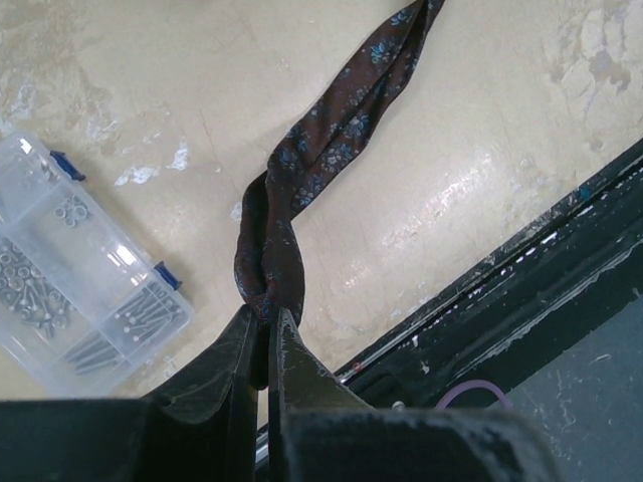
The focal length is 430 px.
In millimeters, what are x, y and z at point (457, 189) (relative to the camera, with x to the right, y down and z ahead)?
(129, -50, 426)

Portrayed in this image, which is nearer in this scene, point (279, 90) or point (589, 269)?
point (279, 90)

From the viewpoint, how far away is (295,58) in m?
0.382

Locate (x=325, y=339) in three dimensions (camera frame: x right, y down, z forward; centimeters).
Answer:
(0.3, 9.6, 42.1)

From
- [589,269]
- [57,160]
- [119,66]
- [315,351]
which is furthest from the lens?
[589,269]

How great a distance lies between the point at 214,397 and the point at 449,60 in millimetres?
410

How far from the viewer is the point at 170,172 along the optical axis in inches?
14.72

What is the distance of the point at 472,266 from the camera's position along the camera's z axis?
1.441 feet

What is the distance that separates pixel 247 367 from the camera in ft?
0.303

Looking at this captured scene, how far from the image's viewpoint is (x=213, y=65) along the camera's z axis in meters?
0.370

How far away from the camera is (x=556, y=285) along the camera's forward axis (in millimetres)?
454

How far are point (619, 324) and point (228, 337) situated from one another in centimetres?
49.3

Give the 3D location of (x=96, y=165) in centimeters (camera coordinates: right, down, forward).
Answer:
(-19.5, -6.6, 36.1)

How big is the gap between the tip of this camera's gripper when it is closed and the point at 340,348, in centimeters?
29.1

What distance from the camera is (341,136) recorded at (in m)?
0.391

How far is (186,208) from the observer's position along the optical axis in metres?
0.380

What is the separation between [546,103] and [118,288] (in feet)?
1.423

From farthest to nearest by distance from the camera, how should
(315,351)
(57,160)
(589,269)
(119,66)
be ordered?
1. (589,269)
2. (315,351)
3. (119,66)
4. (57,160)

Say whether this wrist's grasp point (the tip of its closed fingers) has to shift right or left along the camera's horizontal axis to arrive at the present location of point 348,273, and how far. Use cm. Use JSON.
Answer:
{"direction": "right", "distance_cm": 4.3}

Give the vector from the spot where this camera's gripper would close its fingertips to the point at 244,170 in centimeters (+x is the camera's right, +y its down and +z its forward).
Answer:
(-5.1, -8.9, 23.9)

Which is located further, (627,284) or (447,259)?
(627,284)

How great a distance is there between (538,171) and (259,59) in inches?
11.30

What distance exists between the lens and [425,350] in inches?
17.18

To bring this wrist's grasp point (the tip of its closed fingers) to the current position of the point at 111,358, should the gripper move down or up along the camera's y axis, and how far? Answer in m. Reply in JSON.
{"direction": "down", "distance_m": 0.081}

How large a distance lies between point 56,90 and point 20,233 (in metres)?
0.125

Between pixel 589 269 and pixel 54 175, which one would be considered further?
pixel 589 269

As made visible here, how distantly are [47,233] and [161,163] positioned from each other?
11.3cm
